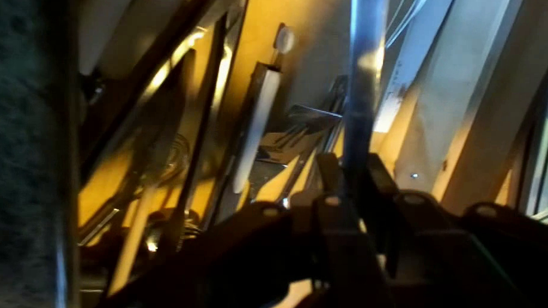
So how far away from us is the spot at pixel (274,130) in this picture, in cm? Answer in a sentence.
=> From the lens, the spot at pixel (274,130) is about 42.9 centimetres away.
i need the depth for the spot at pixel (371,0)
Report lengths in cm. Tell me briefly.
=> The spot at pixel (371,0) sits 13.7 centimetres from the camera.
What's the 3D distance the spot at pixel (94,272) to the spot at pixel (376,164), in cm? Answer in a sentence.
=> The straight-line distance between the spot at pixel (94,272) and the spot at pixel (376,164) is 34.6 centimetres.
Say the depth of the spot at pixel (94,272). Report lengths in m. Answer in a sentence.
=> The range from the camera to the spot at pixel (94,272) is 0.414 metres.
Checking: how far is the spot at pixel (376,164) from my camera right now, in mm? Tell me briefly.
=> The depth of the spot at pixel (376,164) is 157 millimetres.
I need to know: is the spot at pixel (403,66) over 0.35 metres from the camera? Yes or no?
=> Yes.
